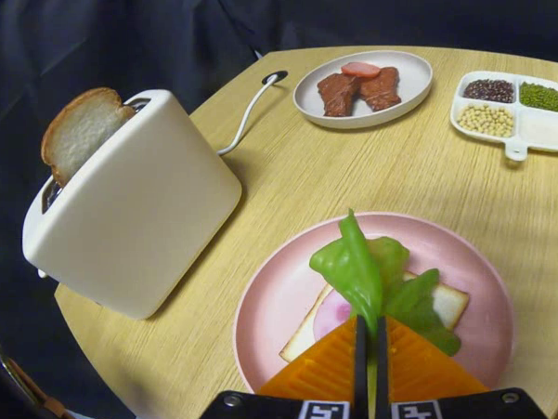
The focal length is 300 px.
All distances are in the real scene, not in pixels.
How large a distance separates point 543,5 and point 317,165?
55.5cm

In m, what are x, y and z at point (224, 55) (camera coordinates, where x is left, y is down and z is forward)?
(0.236, -0.605, 0.947)

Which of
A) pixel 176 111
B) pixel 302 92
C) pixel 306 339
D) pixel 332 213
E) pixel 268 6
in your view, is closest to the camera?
pixel 306 339

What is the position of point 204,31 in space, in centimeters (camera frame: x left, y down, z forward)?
(31.1, -67.0, 85.8)

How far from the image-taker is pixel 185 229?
30.7 cm

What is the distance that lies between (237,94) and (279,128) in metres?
0.241

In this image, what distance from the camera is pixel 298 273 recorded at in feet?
0.855

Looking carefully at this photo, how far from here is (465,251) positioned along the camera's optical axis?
18.8 cm

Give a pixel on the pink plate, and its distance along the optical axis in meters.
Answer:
[267, 307], 0.250 meters

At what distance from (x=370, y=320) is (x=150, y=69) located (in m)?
1.069

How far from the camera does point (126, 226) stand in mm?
253

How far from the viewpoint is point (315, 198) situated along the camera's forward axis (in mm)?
332

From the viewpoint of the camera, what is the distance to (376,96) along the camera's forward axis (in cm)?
37.4

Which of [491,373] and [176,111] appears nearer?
[491,373]

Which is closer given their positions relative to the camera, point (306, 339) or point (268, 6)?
point (306, 339)

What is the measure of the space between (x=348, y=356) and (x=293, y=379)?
26mm

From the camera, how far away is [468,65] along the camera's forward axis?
0.376m

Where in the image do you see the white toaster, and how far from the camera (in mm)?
(137,209), 258 mm

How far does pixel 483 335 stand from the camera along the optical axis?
0.159 metres

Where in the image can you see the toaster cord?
[244, 119]

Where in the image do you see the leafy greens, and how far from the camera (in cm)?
(365,274), 15.4 cm
